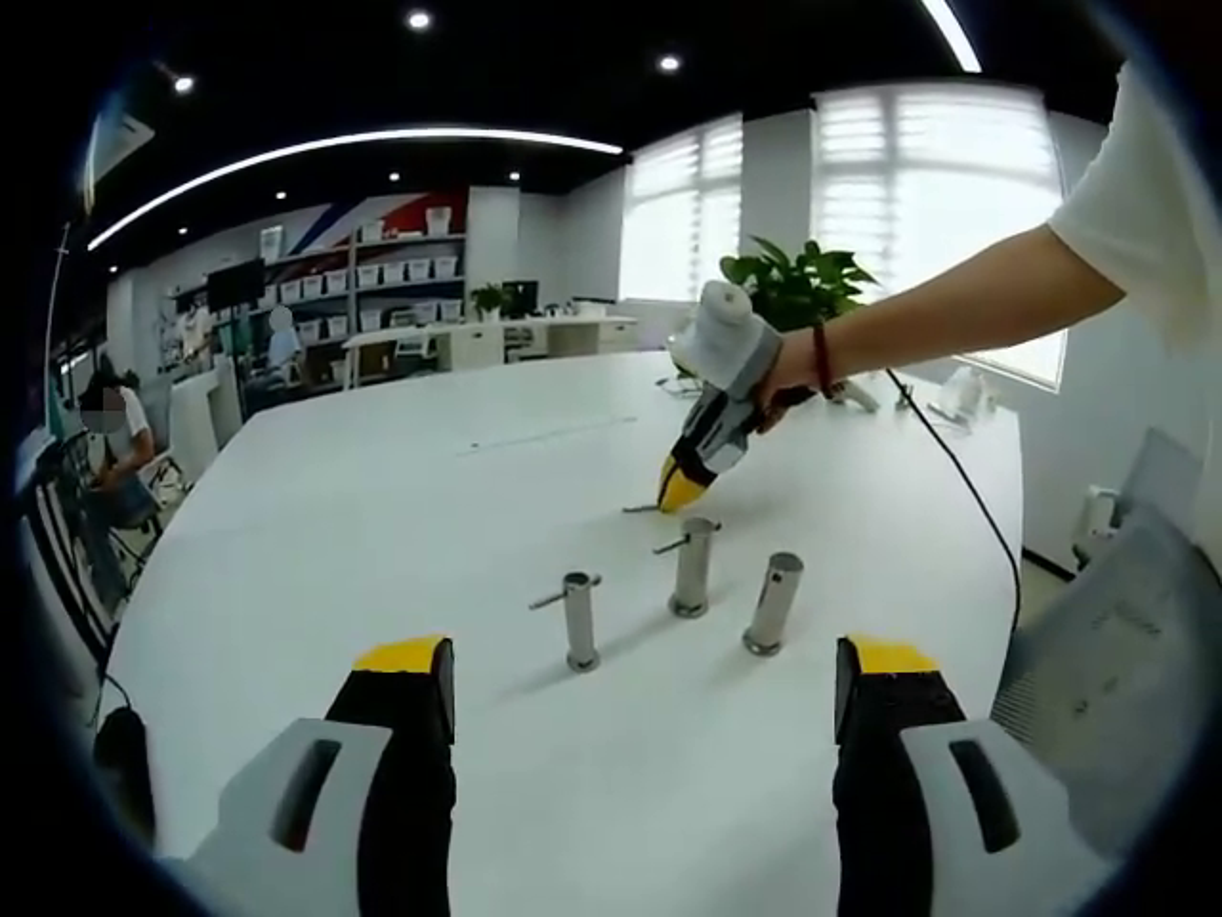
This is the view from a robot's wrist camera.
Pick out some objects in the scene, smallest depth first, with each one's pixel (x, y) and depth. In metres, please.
1. white desk: [615, 753]; 0.157 m
2. metal cylinder: [583, 656]; 0.203 m
3. metal cylinder: [764, 635]; 0.214 m
4. metal cylinder: [688, 598]; 0.247 m
5. red bracelet: [823, 377]; 0.278 m
6. green potted plant: [810, 287]; 0.743 m
7. white desk: [480, 344]; 2.742 m
8. white storage bin: [308, 331]; 3.452 m
9. white storage bin: [438, 218]; 3.951 m
10. white storage bin: [419, 270]; 4.051 m
11. white storage bin: [426, 310]; 4.279 m

